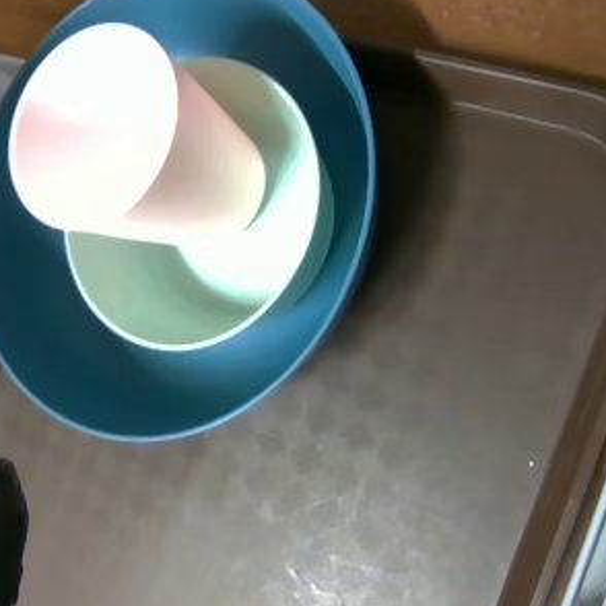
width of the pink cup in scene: 3.4 in
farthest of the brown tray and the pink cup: the brown tray
